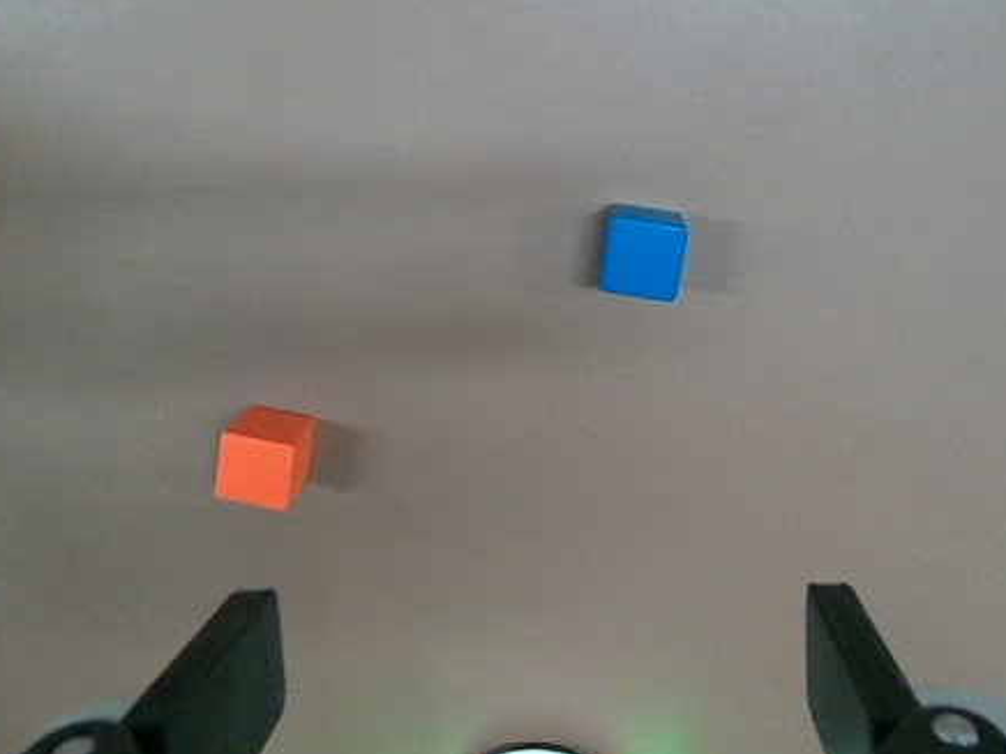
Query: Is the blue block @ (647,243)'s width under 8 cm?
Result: yes
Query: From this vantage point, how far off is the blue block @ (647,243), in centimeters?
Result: 56.1 cm
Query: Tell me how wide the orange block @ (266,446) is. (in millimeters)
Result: 57 mm
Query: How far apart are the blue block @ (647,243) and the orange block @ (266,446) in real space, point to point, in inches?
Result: 11.4 in
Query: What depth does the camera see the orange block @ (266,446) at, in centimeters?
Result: 59.6 cm
